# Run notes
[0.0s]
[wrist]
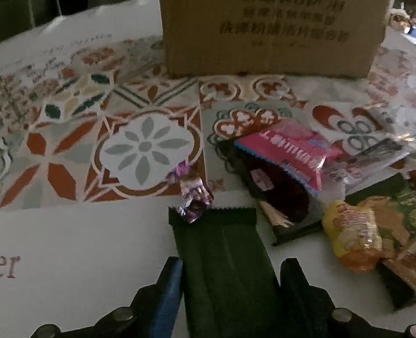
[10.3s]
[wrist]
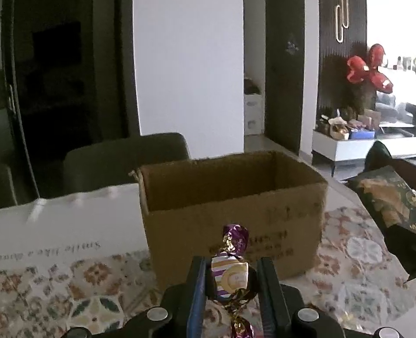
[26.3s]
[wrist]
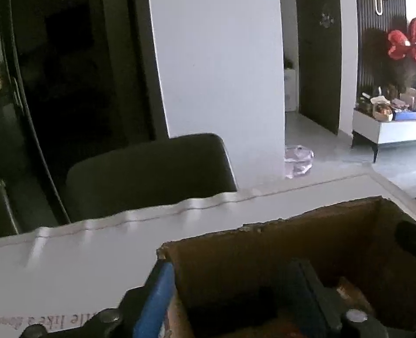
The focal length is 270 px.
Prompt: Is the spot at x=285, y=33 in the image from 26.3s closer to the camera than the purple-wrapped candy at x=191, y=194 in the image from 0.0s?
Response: no

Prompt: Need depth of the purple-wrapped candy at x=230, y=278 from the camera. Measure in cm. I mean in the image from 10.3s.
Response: 10.6 cm

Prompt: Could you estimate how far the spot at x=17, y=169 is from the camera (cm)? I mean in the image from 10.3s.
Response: 137.6 cm

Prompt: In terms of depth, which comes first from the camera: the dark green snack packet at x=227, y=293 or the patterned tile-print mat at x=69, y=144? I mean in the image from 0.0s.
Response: the dark green snack packet

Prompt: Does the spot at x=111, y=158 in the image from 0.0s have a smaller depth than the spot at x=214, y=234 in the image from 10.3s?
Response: yes

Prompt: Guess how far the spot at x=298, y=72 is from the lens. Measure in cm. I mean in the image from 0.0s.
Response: 26.9 cm

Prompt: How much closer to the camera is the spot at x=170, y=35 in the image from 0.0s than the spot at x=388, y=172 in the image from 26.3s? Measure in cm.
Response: 164.4 cm

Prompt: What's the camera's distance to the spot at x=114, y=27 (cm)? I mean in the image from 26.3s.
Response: 115.5 cm

